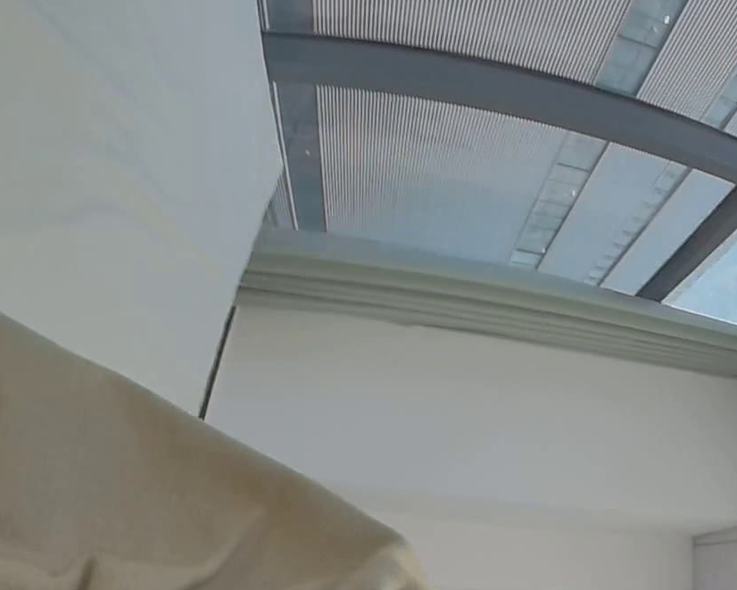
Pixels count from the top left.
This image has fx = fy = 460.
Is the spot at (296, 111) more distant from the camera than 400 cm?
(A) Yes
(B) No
B
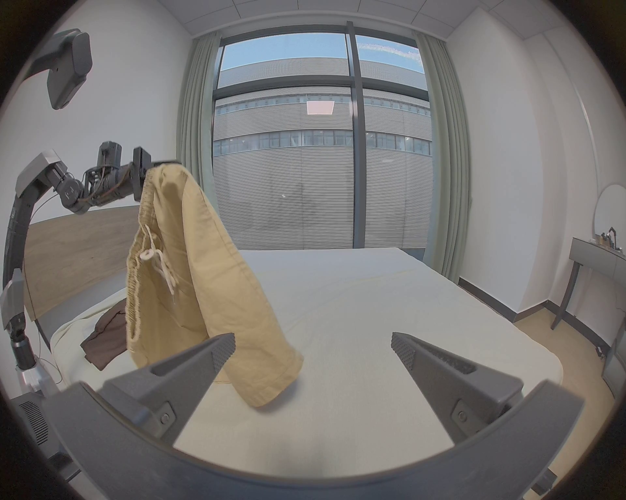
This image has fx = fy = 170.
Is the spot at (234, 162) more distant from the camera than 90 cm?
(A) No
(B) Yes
B
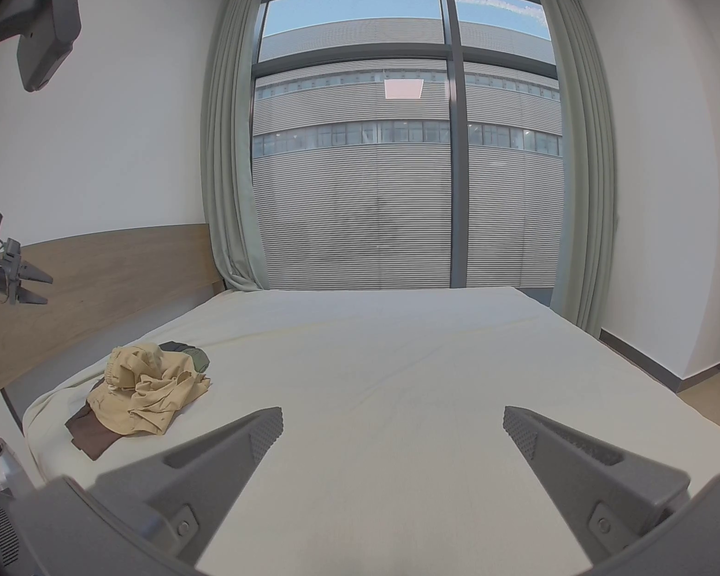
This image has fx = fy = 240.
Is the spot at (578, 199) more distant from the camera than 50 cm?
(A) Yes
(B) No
A
